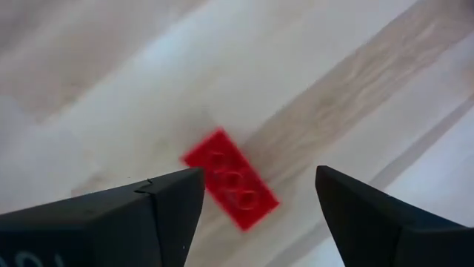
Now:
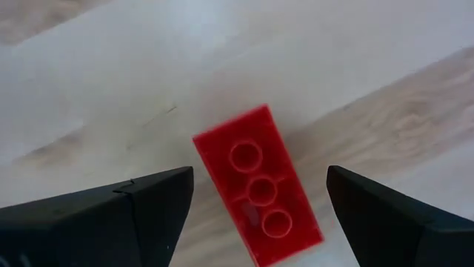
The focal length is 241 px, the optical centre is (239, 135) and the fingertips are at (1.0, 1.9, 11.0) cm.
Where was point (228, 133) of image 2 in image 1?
[203, 151]
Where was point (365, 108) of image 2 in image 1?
[292, 111]
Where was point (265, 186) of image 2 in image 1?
[235, 178]
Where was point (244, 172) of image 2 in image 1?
[219, 172]
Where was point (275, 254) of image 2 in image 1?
[250, 221]
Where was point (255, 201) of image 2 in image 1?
[229, 189]
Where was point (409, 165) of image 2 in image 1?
[331, 141]
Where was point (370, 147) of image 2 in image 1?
[301, 135]
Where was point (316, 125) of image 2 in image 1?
[261, 130]
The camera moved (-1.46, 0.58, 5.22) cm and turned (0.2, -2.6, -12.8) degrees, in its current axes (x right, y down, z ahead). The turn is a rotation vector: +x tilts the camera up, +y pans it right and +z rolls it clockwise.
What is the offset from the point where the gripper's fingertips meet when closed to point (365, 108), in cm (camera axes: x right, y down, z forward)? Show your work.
Same point in image 1: (292, 111)
Lens distortion: small
Without the rotation = (292, 111) rotated by (-0.2, 2.6, 12.8) degrees = (307, 125)
Shift in x = 307 - 365 = -58 px
Pixels from centre = 307 - 239 = 68 px
Depth = (focal length · move right - pixels from centre · move ahead) / shift = (241 · (-1.46) - 68 · 5.22) / (-58) = (-351.86 - 354.96) / (-58) = -706.82 / (-58) = 12.2 cm
Right of the camera = (x - centre x) · depth / focal length = (365 - 239) · 12.2 / 241 = 6.4 cm
Down from the camera = (y - centre y) · depth / focal length = (108 - 135) · 12.2 / 241 = -1.4 cm
Offset = (right, down, depth) - fingertips = (6.4, -1.4, 12.2) - (1.0, 1.9, 11.0) = (5.4, -3.3, 1.2) cm
Between the fingers? no
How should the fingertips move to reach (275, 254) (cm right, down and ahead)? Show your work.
Same point in image 1: (250, 221)
Lens distortion: small
Without the rotation = (250, 221) rotated by (-0.2, 2.6, 12.8) degrees = (241, 224)
Shift in x = 241 - 275 = -34 px
Pixels from centre = 241 - 239 = 2 px
Depth = (focal length · move right - pixels from centre · move ahead) / shift = (241 · (-1.46) - 2 · 5.22) / (-34) = (-351.86 - 10.44) / (-34) = -362.3 / (-34) = 10.7 cm
Right of the camera = (x - centre x) · depth / focal length = (275 - 239) · 10.7 / 241 = 1.6 cm
Down from the camera = (y - centre y) · depth / focal length = (254 - 135) · 10.7 / 241 = 5.3 cm
Offset = (right, down, depth) - fingertips = (1.6, 5.3, 10.7) - (1.0, 1.9, 11.0) = (0.6, 3.4, -0.3) cm
Between the fingers? no
